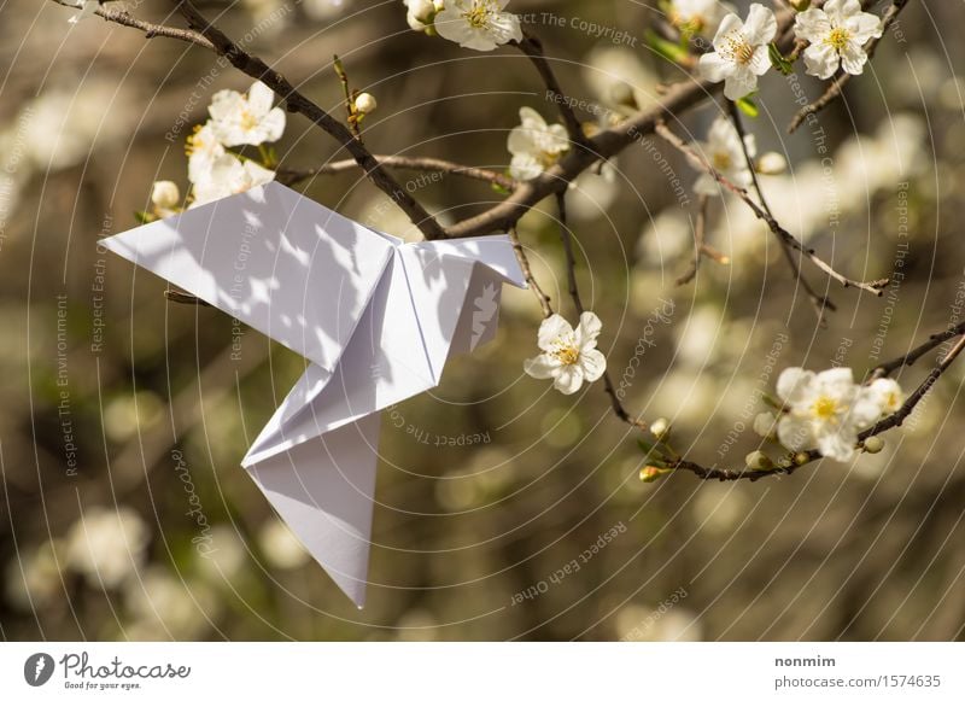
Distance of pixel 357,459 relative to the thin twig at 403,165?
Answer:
3.5in
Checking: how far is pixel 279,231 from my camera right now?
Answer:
13.6in
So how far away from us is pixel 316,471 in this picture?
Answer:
14.2in
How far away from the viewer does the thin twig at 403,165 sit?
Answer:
14.2in
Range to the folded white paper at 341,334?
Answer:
13.6in
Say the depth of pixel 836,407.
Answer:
13.3in
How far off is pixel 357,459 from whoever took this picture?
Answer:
14.3in
